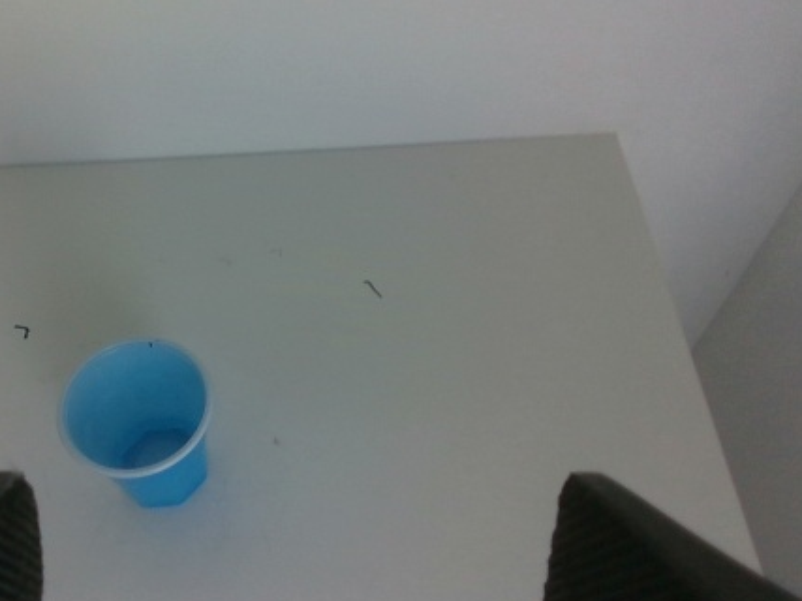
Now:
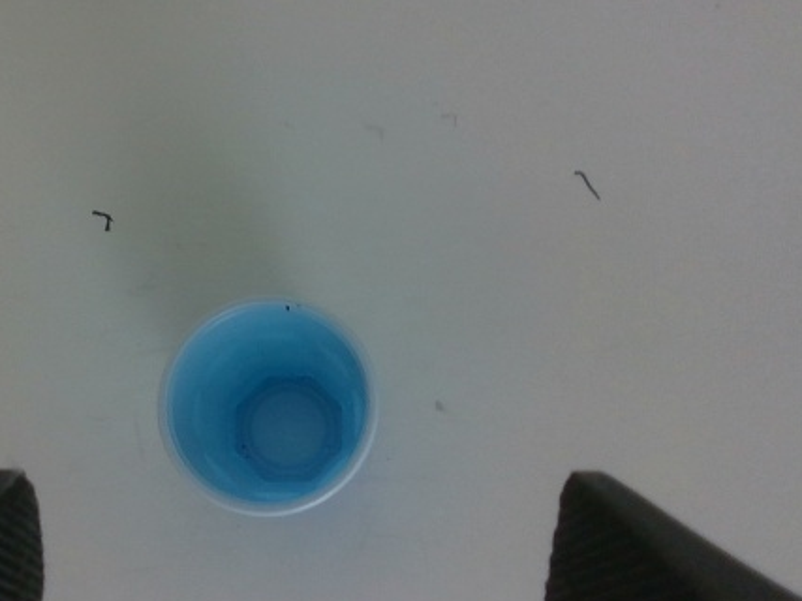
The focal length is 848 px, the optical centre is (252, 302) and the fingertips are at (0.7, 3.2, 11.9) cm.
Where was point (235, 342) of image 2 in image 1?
[116, 384]
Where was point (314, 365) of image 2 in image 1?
[179, 412]
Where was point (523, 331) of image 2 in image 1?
[337, 387]
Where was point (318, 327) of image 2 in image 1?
[175, 360]
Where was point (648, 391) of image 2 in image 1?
[436, 424]
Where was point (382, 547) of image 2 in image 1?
[239, 547]
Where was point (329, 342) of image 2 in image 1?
[184, 374]
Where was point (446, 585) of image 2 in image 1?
[293, 572]
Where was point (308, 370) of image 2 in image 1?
[176, 421]
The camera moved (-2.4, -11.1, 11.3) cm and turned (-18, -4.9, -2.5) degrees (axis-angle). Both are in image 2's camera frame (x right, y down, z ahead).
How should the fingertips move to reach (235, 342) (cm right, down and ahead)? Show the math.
Match in image 1: (116, 384)
Lens distortion: small
Without the rotation = (116, 384) rotated by (18, 4.9, 2.5) degrees = (191, 110)
Disparity in y = 110 - 342 = -232 px
Pixels from centre = 110 - 302 = -192 px
Depth = (focal length * move down - pixels from centre * move ahead) / disparity = (848 * (-11.1) - (-192) * 11.3) / (-232) = (-9412.8 - (-2169.6)) / (-232) = -7243.2 / (-232) = 31.2 cm
Right of the camera = (x - centre x) * depth / focal length = (235 - 252) * 31.2 / 848 = -0.6 cm
Down from the camera = (y - centre y) * depth / focal length = (342 - 302) * 31.2 / 848 = 1.5 cm
Offset = (right, down, depth) - fingertips = (-0.6, 1.5, 31.2) - (0.7, 3.2, 11.9) = (-1.3, -1.7, 19.3) cm
Between the fingers? no
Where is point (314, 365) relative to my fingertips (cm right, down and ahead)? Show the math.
Match in image 1: (179, 412)
Lens distortion: small
Without the rotation = (179, 412) rotated by (18, 4.9, 2.5) degrees = (253, 141)
Disparity in y = 141 - 365 = -224 px
Pixels from centre = 141 - 302 = -161 px
Depth = (focal length * move down - pixels from centre * move ahead) / disparity = (848 * (-11.1) - (-161) * 11.3) / (-224) = (-9412.8 - (-1819.3)) / (-224) = -7593.5 / (-224) = 33.9 cm
Right of the camera = (x - centre x) * depth / focal length = (314 - 252) * 33.9 / 848 = 2.5 cm
Down from the camera = (y - centre y) * depth / focal length = (365 - 302) * 33.9 / 848 = 2.5 cm
Offset = (right, down, depth) - fingertips = (2.5, 2.5, 33.9) - (0.7, 3.2, 11.9) = (1.8, -0.7, 22.0) cm
Between the fingers? no
